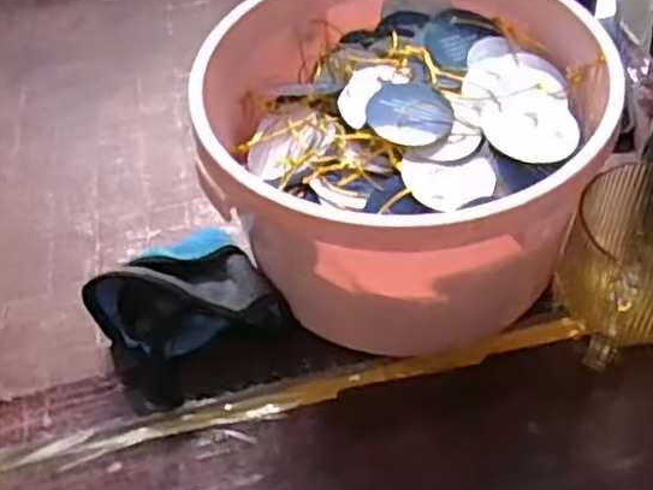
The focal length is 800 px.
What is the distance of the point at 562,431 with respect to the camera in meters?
0.418

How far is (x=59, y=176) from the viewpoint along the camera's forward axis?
1.908 ft

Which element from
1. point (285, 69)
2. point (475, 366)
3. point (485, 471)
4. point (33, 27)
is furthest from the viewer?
point (33, 27)

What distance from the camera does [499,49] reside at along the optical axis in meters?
0.471

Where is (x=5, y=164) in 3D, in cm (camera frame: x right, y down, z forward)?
(-23.2, -5.9, 59.7)

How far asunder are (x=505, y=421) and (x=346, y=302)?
10.8 centimetres

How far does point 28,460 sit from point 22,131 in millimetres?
275

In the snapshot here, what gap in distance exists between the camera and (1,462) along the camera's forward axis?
17.62 inches

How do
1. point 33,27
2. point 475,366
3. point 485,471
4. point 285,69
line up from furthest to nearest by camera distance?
point 33,27 > point 285,69 > point 475,366 > point 485,471

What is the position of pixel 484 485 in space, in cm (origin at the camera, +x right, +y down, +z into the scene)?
(8.0, 12.1, 40.5)

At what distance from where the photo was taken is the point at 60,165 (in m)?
0.589

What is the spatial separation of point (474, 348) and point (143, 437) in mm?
189

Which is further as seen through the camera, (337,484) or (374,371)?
(374,371)

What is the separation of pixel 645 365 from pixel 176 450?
0.869 ft

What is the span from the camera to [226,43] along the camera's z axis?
0.450m

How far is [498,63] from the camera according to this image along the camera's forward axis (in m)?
0.460

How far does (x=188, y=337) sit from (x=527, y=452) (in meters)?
0.199

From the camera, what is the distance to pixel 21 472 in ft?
1.453

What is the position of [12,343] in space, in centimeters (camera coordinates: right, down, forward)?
(-18.6, 5.8, 49.5)

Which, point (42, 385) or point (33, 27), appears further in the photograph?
point (33, 27)

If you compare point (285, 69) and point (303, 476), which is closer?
point (303, 476)

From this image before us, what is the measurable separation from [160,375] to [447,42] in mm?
257

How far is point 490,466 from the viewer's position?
0.411 m
